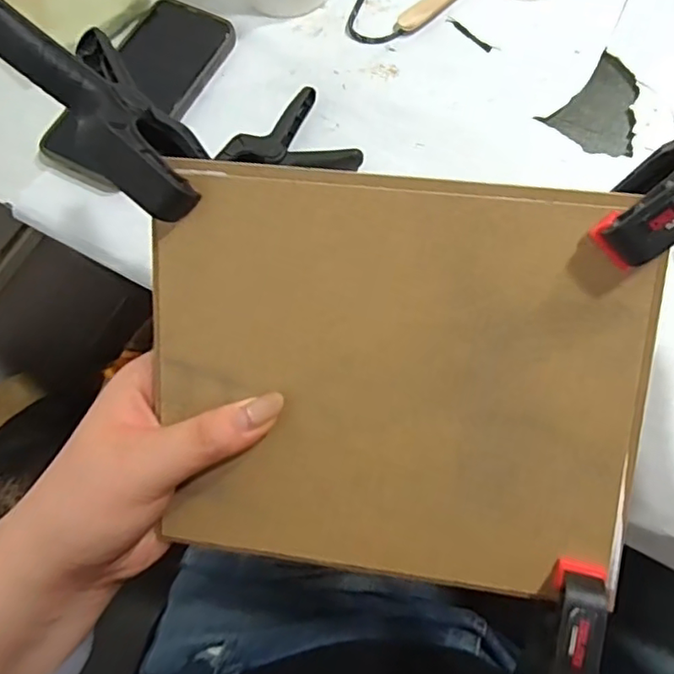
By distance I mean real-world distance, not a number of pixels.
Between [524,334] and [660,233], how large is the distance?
66mm

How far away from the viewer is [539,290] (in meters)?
0.224

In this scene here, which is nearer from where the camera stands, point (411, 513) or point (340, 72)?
point (411, 513)

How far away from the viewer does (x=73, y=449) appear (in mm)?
294

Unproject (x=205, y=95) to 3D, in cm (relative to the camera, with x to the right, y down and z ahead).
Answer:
(-10.2, -19.2, 44.3)

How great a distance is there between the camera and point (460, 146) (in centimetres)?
41.7

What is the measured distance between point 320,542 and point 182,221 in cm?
15.9

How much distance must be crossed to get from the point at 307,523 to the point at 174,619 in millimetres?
296

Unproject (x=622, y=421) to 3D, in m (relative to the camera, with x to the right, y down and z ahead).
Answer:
(0.117, 0.033, 0.236)

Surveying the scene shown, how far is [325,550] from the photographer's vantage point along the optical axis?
11.50 inches

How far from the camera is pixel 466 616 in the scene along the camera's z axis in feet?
1.576

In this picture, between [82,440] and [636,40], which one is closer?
[82,440]

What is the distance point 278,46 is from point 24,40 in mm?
272

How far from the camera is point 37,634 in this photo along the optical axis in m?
0.313

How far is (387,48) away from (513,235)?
29.4 centimetres

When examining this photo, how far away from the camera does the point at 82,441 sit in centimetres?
29.4

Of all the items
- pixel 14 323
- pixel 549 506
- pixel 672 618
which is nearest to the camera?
pixel 549 506

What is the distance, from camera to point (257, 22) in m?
0.457

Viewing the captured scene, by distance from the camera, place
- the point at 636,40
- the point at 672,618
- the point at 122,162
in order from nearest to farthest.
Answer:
the point at 122,162 < the point at 636,40 < the point at 672,618

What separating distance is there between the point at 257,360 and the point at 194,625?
0.331 m

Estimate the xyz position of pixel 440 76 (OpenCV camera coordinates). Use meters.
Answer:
(0.083, -0.208, 0.427)

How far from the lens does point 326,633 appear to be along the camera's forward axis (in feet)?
1.492

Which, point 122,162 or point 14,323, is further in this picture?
point 14,323
